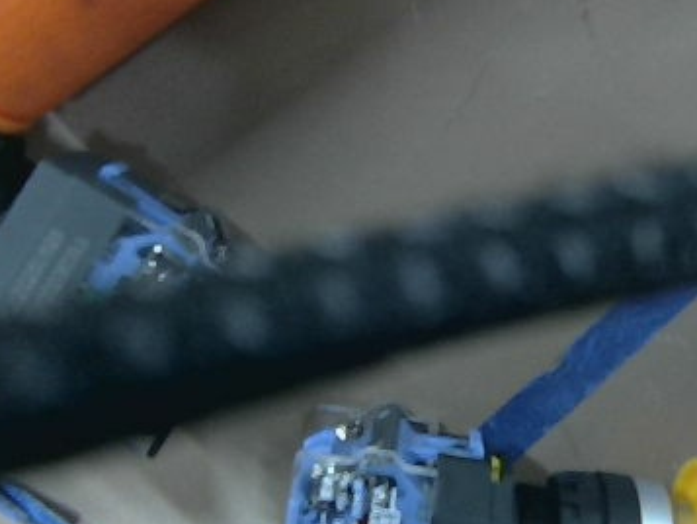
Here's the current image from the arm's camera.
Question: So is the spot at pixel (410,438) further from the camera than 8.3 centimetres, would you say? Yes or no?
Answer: Yes

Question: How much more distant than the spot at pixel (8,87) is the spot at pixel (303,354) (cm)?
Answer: 3.6

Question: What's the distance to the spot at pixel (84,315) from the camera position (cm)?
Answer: 14.0

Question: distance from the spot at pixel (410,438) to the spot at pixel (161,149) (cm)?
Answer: 6.9

